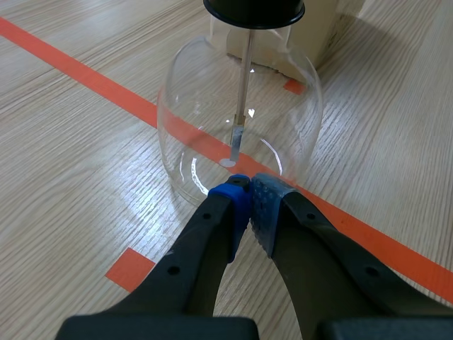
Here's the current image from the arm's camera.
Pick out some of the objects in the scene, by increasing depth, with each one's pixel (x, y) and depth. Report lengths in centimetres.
cardboard box: [323, 23], 22.7 cm
clear glass jar: [197, 98], 24.6 cm

